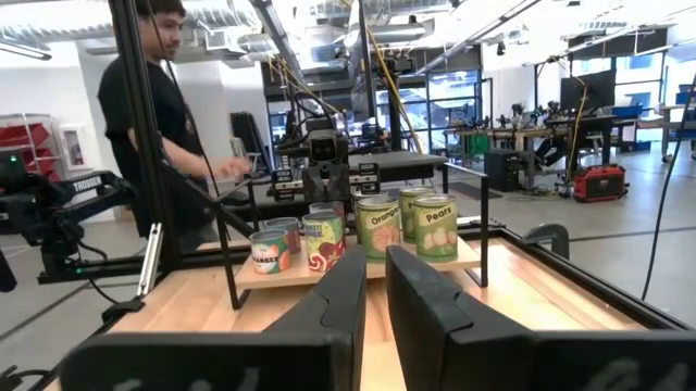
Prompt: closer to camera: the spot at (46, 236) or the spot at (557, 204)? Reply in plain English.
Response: Comparing the spot at (46, 236) with the spot at (557, 204), the nearer to the camera is the spot at (46, 236).

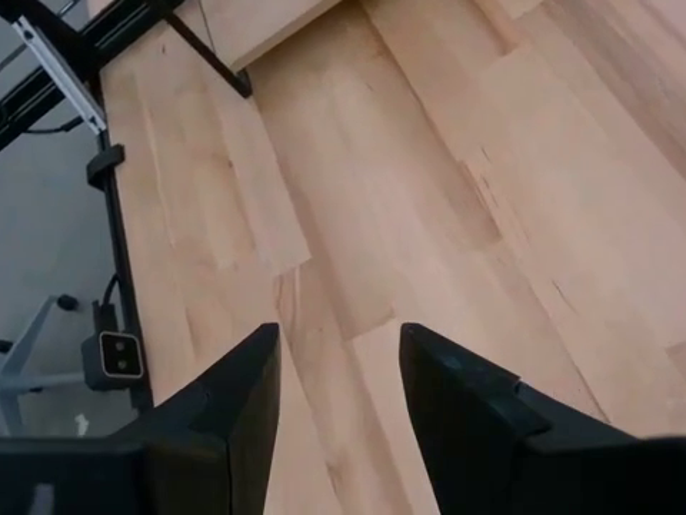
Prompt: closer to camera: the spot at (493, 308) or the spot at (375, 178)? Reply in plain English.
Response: Comparing the spot at (493, 308) with the spot at (375, 178), the nearer to the camera is the spot at (493, 308).

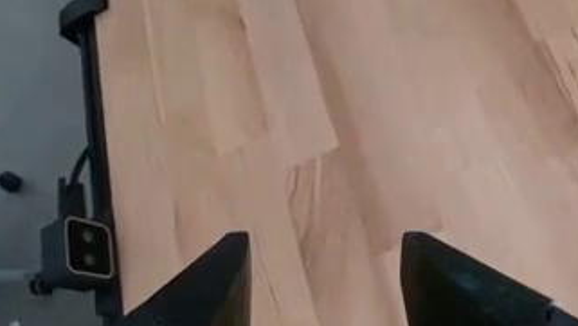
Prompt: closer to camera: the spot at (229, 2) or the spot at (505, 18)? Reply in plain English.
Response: Comparing the spot at (229, 2) with the spot at (505, 18), the nearer to the camera is the spot at (505, 18).

